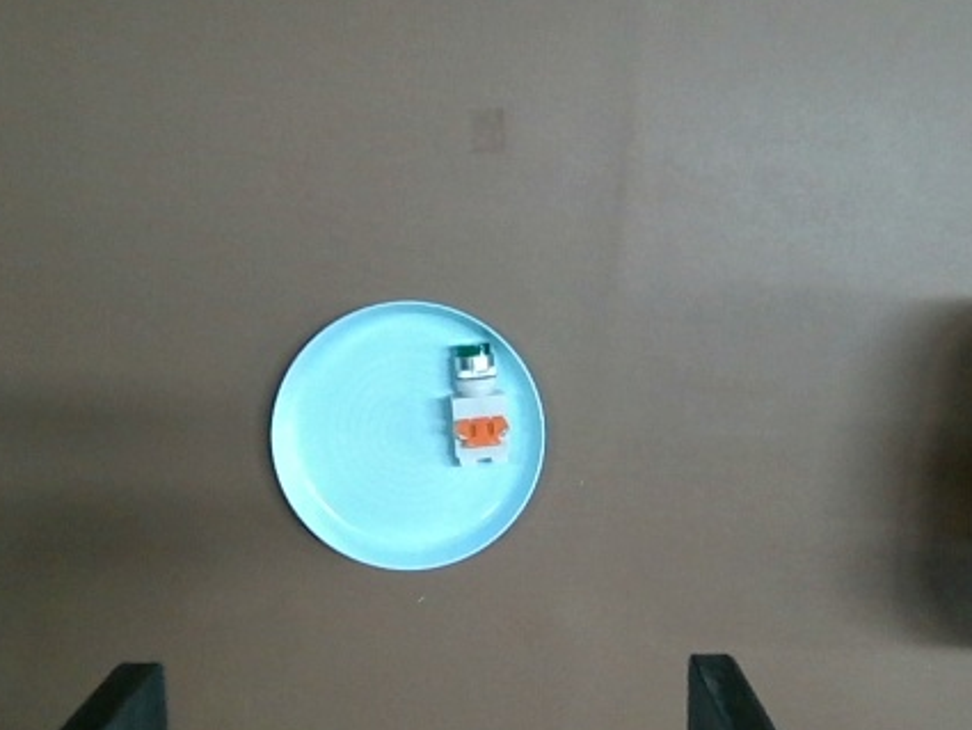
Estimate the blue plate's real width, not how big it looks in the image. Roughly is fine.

7 in

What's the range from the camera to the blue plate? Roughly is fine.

24 in

